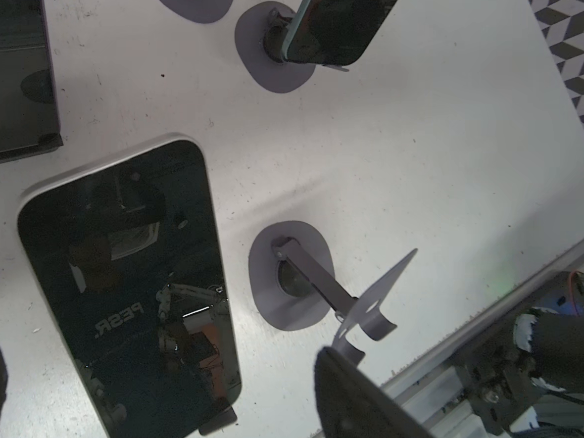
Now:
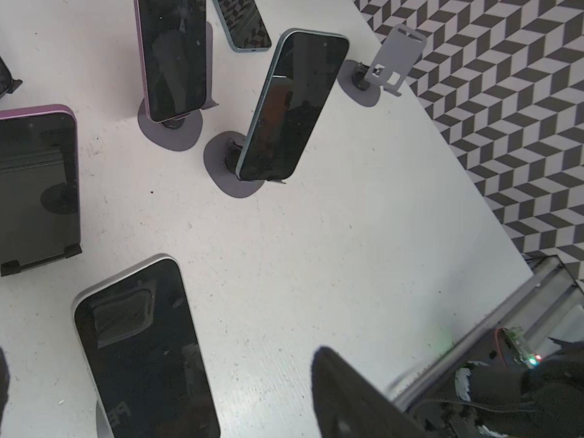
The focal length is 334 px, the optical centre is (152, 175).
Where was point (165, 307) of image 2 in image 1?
[171, 226]
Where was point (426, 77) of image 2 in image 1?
out of view
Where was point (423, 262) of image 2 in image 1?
[496, 189]
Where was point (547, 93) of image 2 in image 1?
out of view
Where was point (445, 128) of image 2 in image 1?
[544, 27]
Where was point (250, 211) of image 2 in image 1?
[291, 110]
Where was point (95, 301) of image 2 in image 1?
[54, 202]
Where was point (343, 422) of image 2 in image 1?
on the gripper
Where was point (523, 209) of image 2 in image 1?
out of view
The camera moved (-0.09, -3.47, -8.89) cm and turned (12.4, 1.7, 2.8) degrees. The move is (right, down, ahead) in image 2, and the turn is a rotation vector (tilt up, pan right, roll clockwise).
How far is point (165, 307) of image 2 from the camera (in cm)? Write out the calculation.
Same point in image 1: (171, 226)
Lens distortion: small, but non-square pixels can throw off triangulation
Depth by eye ≈ 21.5 cm
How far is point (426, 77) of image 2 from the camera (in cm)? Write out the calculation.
Same point in image 1: out of view, so can't triangulate
Depth by eye ≈ 62.5 cm
